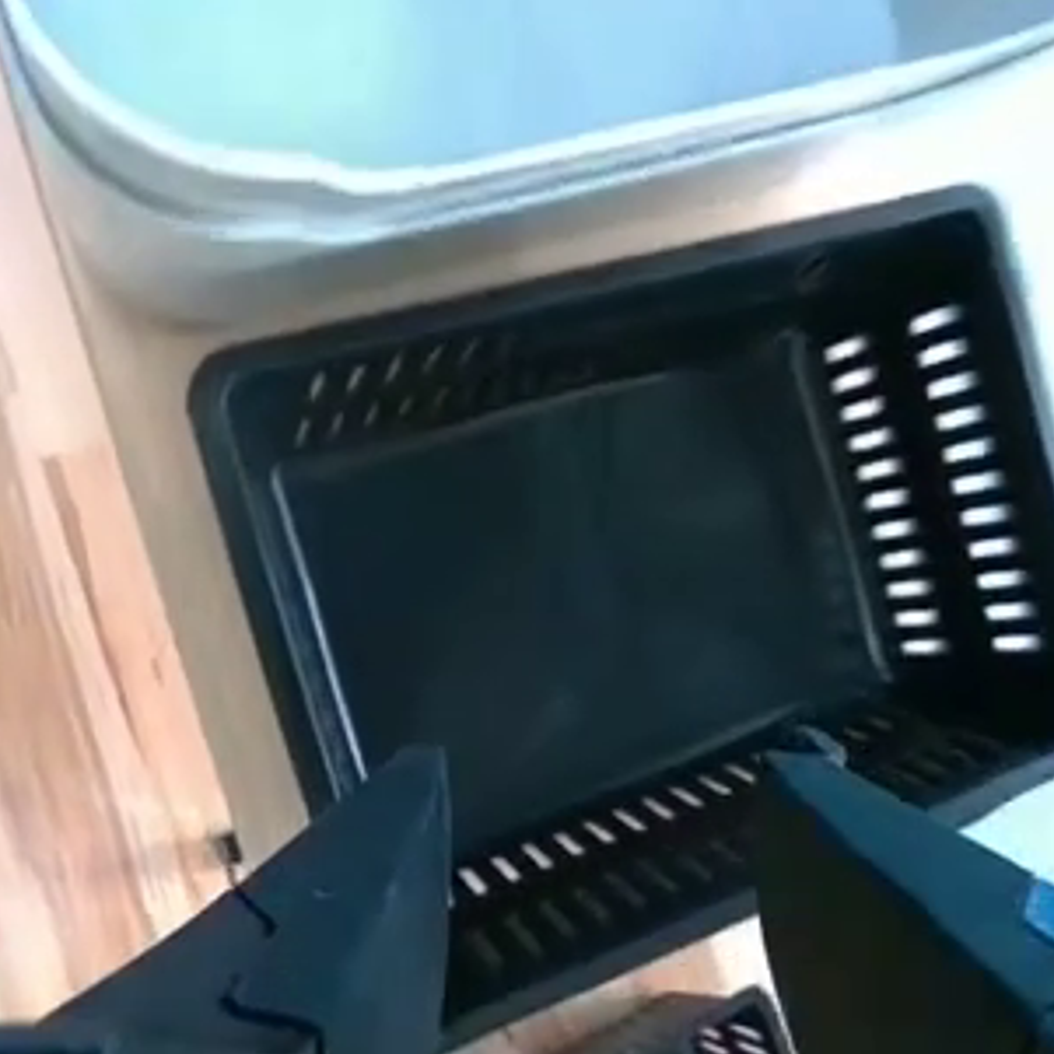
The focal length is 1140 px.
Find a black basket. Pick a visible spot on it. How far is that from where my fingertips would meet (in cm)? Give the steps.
Where the fingertips would meet: pixel (608, 791), depth ≈ 10.9 cm
Black basket: pixel (656, 628), depth ≈ 24.6 cm
Forward = object depth − fingertip depth = 24.6 − 10.9 = 13.7 cm
Right of the fingertips ≈ 2.4 cm
Down from the fingertips ≈ -1.2 cm
Straight-line distance = √(forward² + right² + down²) = √(13.7² + 2.4² + (-1.2)²) = 14.0 cm
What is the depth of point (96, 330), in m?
0.219
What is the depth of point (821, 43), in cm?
22.3
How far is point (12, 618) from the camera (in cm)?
35.0
